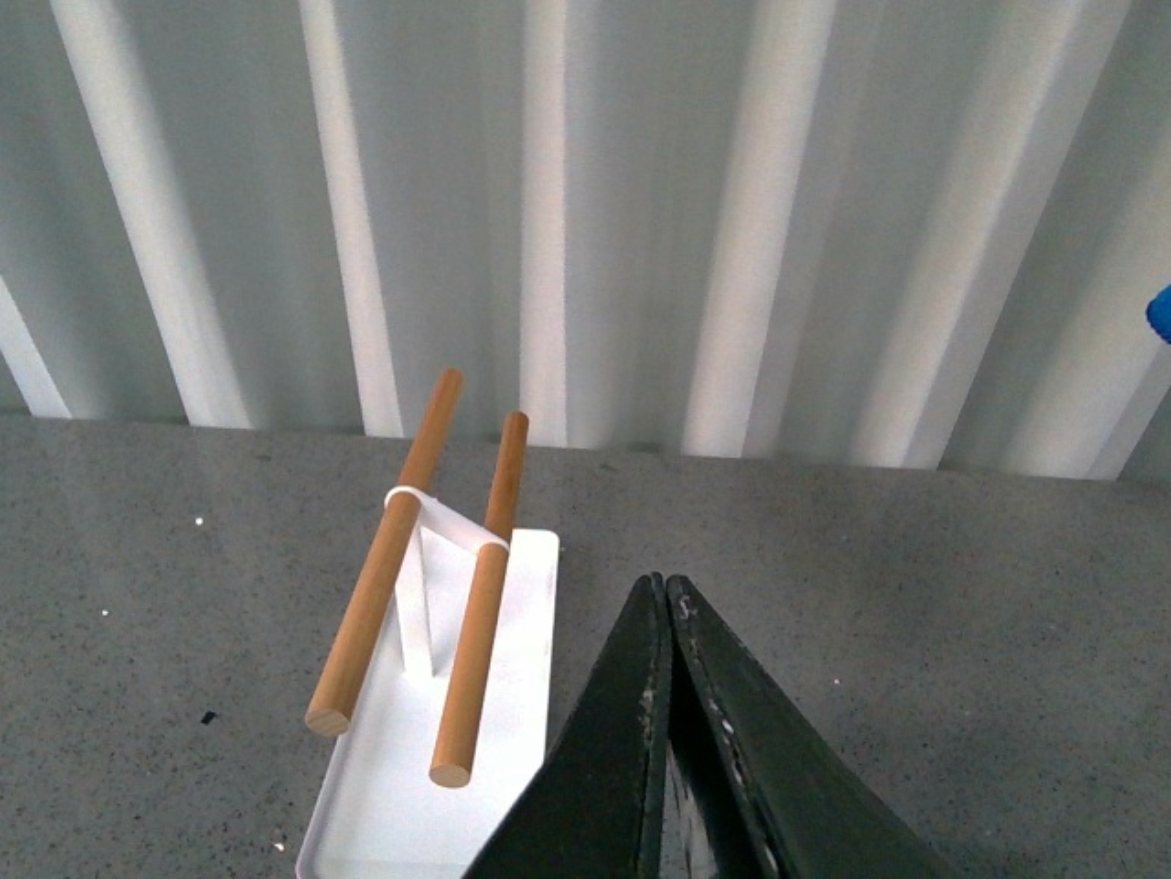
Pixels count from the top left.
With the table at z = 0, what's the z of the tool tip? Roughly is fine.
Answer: 275 millimeters
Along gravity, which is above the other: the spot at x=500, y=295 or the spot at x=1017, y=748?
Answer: The spot at x=500, y=295
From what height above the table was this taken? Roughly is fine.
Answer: 347 millimeters
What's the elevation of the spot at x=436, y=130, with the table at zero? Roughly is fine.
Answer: 254 millimeters
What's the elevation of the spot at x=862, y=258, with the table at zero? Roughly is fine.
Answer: 178 millimeters
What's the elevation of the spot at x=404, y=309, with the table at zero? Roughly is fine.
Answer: 124 millimeters
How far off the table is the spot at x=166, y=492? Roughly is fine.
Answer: 0 millimeters
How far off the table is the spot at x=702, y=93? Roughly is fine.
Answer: 289 millimeters
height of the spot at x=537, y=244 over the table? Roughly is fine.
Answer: 180 millimeters
